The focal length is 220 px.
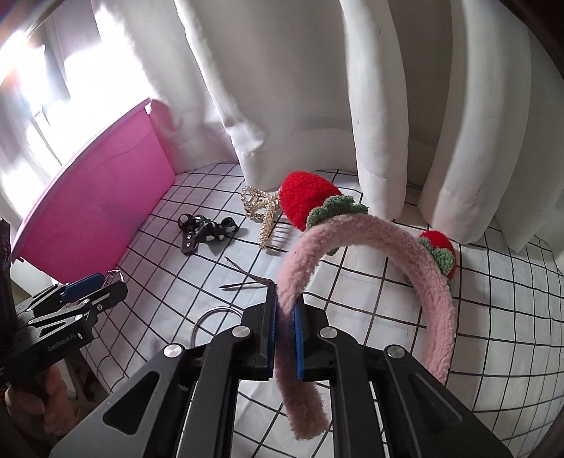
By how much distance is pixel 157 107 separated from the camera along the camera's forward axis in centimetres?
29.3

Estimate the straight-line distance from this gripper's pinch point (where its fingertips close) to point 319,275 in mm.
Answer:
99

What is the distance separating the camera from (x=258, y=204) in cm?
26.0

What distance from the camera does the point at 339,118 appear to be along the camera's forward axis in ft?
0.815

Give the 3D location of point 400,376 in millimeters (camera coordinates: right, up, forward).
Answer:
(38, -44, 52)

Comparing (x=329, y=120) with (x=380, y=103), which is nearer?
(x=380, y=103)

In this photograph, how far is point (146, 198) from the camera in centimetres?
34.1

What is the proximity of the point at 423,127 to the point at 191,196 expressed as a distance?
36.8 centimetres

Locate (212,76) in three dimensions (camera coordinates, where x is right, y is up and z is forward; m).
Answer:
(-0.081, 0.187, 0.184)

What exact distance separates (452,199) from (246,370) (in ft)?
0.765

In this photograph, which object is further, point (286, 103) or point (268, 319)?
point (286, 103)

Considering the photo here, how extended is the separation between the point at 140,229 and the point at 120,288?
22.8 cm

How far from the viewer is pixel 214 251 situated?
0.271m

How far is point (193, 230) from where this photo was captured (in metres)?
0.294

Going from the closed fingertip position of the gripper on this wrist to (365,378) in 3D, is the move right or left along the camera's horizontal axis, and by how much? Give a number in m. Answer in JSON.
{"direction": "right", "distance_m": 0.024}

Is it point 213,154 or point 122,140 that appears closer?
point 122,140

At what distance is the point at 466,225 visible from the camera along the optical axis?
181 mm

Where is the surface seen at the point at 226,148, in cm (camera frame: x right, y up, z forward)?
(-10.8, 17.7, 38.0)

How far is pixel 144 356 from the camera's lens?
0.198 meters

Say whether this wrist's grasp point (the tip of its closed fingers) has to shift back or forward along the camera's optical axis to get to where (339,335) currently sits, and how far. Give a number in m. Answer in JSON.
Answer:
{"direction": "back", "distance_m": 0.054}

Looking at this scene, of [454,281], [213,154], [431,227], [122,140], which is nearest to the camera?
[454,281]

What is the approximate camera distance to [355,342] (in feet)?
0.233

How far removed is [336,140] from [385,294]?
21.6 centimetres

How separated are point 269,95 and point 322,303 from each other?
24.3cm

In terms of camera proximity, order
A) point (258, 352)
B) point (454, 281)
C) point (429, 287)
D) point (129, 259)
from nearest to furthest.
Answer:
point (258, 352)
point (429, 287)
point (454, 281)
point (129, 259)

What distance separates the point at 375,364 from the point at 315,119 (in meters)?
0.292

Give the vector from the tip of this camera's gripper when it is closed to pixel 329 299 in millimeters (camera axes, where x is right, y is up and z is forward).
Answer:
(45, -22, 75)
